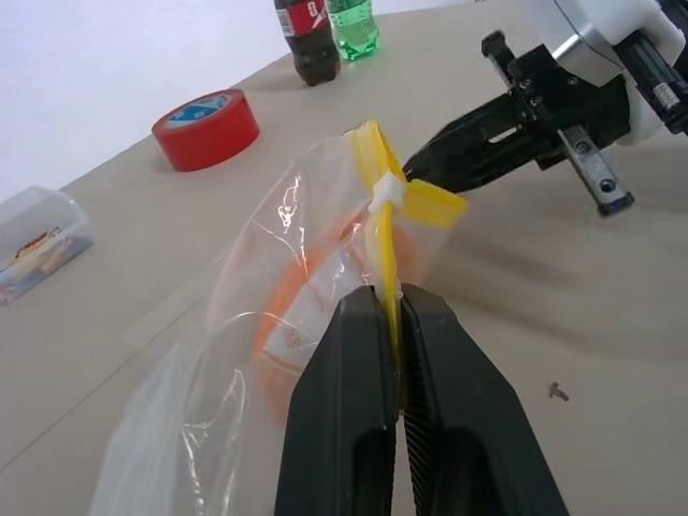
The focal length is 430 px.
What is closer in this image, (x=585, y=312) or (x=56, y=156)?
(x=585, y=312)

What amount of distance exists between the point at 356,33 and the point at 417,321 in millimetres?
610

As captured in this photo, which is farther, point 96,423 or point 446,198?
point 96,423

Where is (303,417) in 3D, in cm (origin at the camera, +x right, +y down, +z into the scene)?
(-0.6, 2.3, 6.3)

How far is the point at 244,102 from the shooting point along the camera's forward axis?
0.481 m

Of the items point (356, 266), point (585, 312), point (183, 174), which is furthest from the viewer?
point (183, 174)

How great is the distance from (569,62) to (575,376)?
4.76 inches

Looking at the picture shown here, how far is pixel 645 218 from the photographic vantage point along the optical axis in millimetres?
207

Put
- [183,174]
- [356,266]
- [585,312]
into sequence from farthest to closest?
[183,174] > [585,312] > [356,266]

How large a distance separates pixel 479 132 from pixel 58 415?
10.96 inches

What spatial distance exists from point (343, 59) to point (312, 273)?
0.584 meters

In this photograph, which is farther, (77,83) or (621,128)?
(77,83)

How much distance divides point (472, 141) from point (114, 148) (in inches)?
23.35

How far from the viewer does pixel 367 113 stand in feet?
1.473

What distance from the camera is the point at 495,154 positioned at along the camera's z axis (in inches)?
8.46

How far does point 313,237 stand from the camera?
153 millimetres

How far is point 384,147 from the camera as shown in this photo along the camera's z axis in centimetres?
12.5

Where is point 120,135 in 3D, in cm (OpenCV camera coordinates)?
(-33.5, -18.8, 63.2)

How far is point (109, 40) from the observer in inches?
23.09

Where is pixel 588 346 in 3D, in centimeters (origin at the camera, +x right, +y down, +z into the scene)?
(10.0, 3.5, 17.2)

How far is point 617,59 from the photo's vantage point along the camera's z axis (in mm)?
151

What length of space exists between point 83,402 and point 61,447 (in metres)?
0.027

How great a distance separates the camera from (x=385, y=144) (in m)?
0.128
